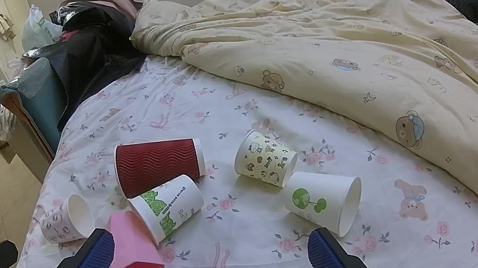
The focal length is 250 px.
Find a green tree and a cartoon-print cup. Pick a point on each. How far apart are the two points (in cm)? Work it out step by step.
Green tree: at (323, 202), depth: about 25.1 cm
Cartoon-print cup: at (266, 157), depth: about 32.7 cm
Offset in the image plane: about 6.9 cm
Depth offset = 32.7 - 25.1 = 7.6 cm
Distance = sqrt(offset in the image plane^2 + depth offset^2) = sqrt(6.9^2 + 7.6^2) = 10.3 cm
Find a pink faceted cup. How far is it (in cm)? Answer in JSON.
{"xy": [135, 257], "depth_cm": 24.4}
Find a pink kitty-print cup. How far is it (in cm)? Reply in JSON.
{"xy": [66, 218], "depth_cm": 31.2}
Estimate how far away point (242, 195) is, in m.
0.352
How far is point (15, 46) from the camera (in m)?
2.207
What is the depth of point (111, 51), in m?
1.023
